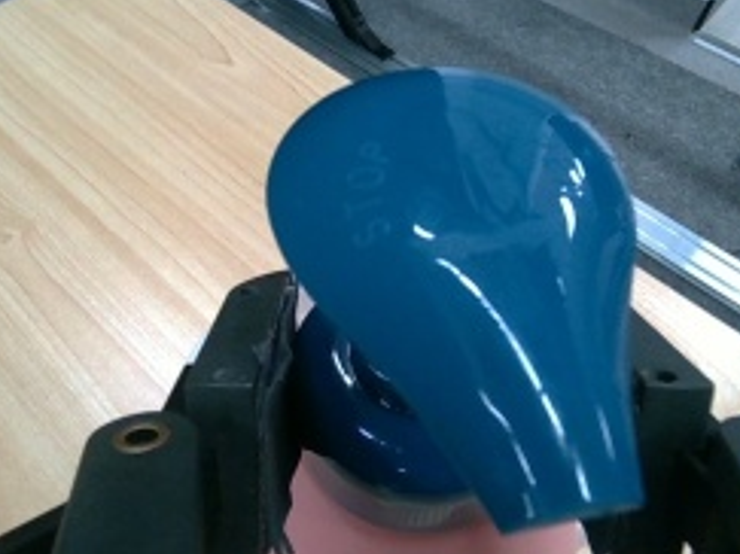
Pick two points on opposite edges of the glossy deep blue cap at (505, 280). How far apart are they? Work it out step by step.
Physical size: about 3.2 cm
Edges: (388, 376), (622, 186)
Size in pixels = sqrt((622 - 388)^2 + (376 - 186)^2) = 301 px
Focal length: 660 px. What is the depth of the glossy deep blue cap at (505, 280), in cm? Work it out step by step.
Distance from the camera = focal length * physical size / size in pixels = 660 * 3.2 / 301 = 7.0 cm
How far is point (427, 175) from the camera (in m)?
0.07
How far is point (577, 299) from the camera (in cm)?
6.3
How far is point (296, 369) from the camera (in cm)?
9.0
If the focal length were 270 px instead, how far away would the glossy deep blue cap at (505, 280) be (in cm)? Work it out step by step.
Distance from the camera = focal length * physical size / size in pixels = 270 * 3.2 / 301 = 2.9 cm
